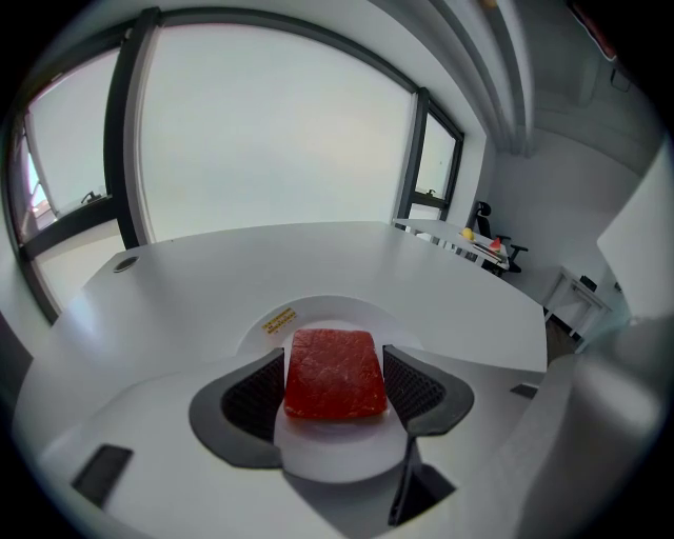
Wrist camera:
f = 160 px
> Compared with the point at 480,328, is the point at 415,199 closer to the camera? (Y/N)
N
> The point at 234,224 — depth (m)? Digits only.
0.667
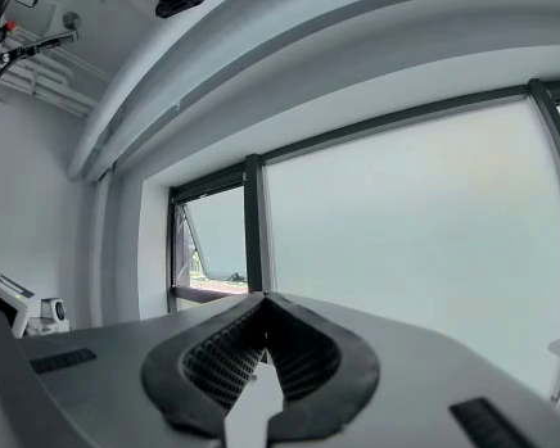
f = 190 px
> Compared with the point at 360,72, is the point at 355,114 closer to the camera? (Y/N)
N
> The point at 90,239 — depth (m)? Digits only.
1.433
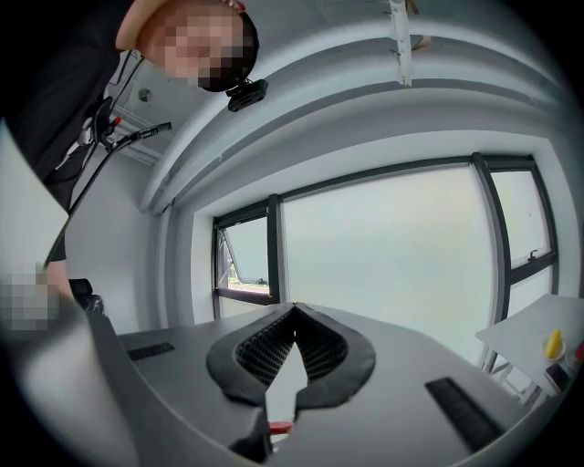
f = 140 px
> The point at 375,310 — depth (m)? Digits only.
0.755
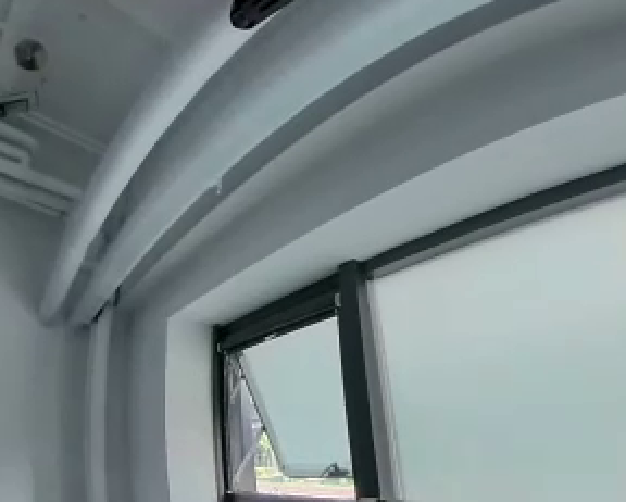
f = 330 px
> The point at 355,244 — depth (m)? Digits only.
1.081
